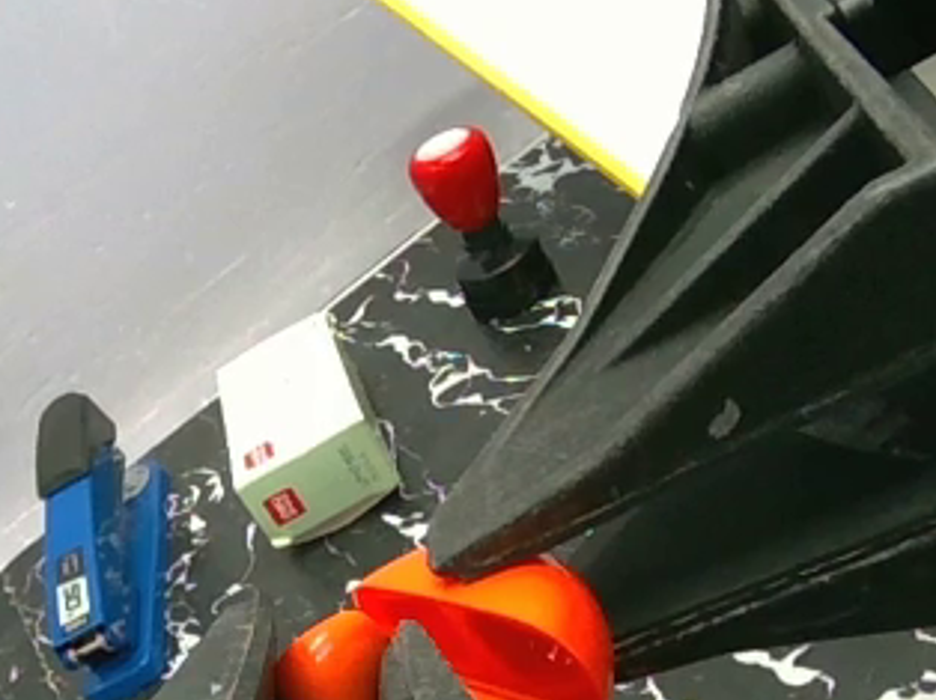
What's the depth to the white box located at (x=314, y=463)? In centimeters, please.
43.2 cm
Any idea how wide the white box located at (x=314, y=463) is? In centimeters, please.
5.7 cm
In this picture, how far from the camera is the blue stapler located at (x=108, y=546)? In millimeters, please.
467 mm
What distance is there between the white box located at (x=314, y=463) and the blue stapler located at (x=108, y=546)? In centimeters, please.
9.5 cm
